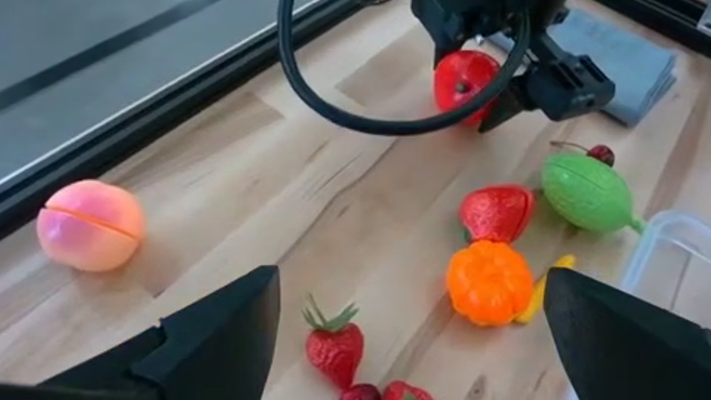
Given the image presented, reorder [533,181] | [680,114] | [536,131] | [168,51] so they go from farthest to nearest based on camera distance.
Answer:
[168,51], [680,114], [536,131], [533,181]

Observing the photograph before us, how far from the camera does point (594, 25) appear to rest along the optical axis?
498 millimetres

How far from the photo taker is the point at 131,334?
27.2 cm

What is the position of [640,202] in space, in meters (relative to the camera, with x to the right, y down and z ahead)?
(0.230, 0.002, 0.378)

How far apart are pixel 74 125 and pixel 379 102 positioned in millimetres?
1314

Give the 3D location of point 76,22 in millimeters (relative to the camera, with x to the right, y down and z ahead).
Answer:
(-959, -608, 1670)

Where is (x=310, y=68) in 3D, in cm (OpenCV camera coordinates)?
(-3.9, -11.4, 42.0)

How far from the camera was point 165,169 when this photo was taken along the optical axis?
0.34 metres

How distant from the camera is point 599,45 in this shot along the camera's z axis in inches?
19.10

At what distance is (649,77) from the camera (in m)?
0.45

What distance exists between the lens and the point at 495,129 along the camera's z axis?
0.41 meters

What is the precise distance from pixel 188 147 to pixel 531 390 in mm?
282

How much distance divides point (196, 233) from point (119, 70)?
58.19 inches

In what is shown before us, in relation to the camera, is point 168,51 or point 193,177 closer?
point 193,177

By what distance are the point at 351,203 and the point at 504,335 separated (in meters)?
0.13

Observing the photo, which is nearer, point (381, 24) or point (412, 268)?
point (412, 268)

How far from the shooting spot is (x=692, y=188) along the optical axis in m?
0.39

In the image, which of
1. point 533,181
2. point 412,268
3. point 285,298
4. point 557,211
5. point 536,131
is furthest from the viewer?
point 536,131

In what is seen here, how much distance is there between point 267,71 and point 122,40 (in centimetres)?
149.4

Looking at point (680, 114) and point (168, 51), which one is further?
point (168, 51)

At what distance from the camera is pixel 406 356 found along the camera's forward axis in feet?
0.93

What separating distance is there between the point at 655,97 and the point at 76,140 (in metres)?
0.49

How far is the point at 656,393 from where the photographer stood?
0.07m
